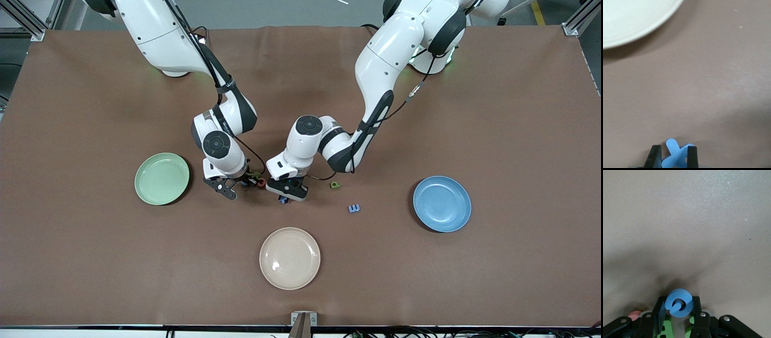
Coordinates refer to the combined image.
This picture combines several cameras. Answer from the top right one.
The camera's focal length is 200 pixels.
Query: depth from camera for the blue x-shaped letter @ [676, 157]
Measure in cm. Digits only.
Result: 16.1
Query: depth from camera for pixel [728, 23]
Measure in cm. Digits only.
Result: 21.1
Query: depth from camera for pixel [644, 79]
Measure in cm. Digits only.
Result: 18.3
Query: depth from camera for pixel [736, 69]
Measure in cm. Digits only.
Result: 19.8
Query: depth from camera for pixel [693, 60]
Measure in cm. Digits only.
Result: 19.4
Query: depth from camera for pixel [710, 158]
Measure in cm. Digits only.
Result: 17.2
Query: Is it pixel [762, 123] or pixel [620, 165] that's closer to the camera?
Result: pixel [620, 165]
